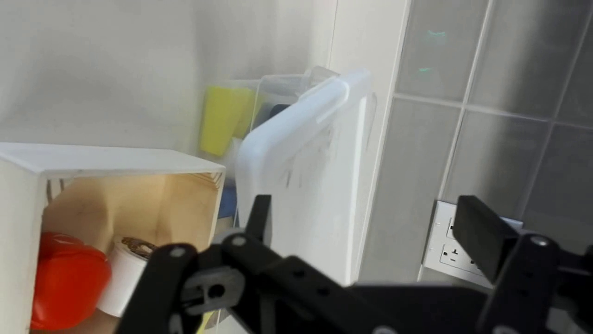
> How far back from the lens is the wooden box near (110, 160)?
20.3 cm
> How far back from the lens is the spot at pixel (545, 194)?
45.3 cm
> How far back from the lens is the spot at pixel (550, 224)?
45.8 cm
